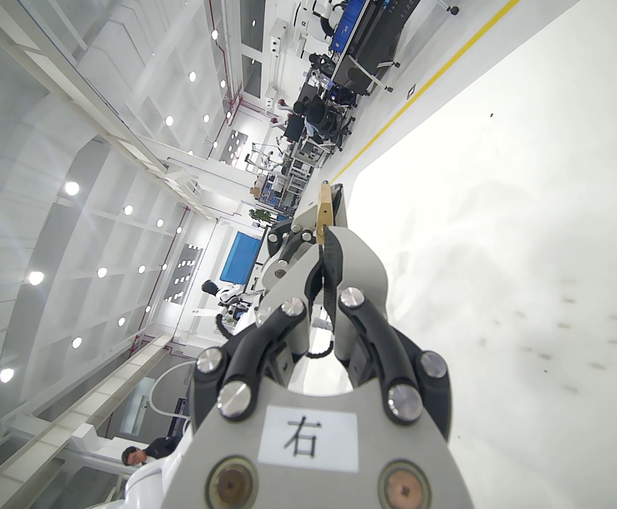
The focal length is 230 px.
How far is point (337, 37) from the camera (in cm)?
249.1
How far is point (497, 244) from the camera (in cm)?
20.7
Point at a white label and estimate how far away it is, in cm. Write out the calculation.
Location: (296, 437)
Edge pixels: (262, 434), (357, 443)
Apparent span = √((357 - 262)² + (443 - 434)²) = 95 px
True span ≈ 2.2 cm
Distance from the camera = focal length · true span / apparent span = 230 · 2.2 / 95 = 5.3 cm
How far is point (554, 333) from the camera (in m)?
0.14
